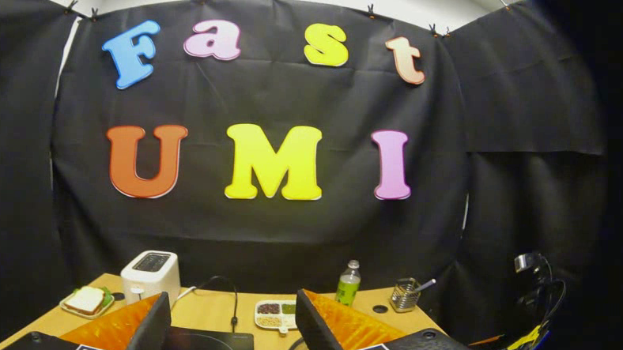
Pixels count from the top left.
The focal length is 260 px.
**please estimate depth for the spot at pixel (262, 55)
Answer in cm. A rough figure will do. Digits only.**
83

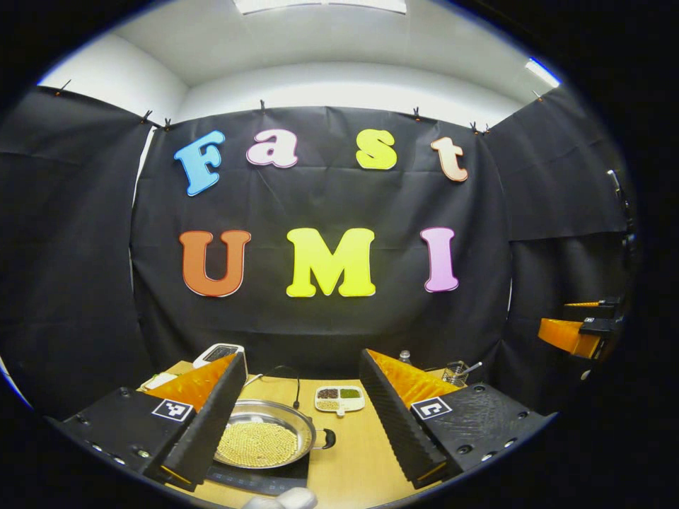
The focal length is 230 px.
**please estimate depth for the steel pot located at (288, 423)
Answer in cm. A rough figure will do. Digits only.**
39

